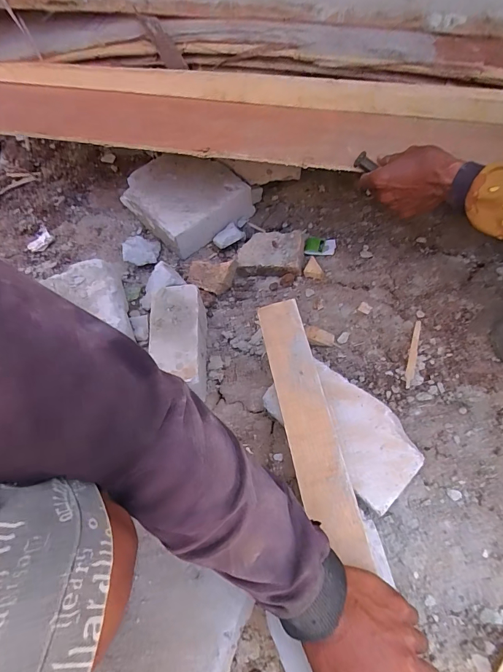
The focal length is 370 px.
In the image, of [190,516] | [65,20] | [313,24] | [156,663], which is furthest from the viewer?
[65,20]

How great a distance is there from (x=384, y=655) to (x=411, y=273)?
528 millimetres

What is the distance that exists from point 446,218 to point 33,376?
0.710 metres

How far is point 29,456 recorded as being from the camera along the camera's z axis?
5.94 inches

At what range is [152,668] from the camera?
0.374 m

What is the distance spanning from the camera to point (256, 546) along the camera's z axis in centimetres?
26.1

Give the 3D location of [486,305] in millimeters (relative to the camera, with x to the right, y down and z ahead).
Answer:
(374, -48, 586)

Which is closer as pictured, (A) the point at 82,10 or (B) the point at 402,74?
(B) the point at 402,74

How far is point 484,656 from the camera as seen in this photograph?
399mm

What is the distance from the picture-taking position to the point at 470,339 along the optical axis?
1.873ft

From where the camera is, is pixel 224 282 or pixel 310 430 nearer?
pixel 310 430

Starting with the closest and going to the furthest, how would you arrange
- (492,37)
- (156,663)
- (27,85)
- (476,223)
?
(156,663) < (476,223) < (492,37) < (27,85)

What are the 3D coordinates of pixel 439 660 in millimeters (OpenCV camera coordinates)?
(206, 355, 402)

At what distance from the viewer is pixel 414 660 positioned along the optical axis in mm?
296

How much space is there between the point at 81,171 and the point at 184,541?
3.467 feet

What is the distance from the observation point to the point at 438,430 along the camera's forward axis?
50.6cm

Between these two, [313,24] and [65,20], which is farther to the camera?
[65,20]

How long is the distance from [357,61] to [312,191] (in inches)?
9.42

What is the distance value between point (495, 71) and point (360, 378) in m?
0.572

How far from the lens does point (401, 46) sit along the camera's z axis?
688 mm

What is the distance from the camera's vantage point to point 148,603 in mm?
403

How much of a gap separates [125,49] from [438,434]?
39.91 inches

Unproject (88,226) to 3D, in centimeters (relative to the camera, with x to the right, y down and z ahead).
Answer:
(-37.6, -25.0, 84.4)
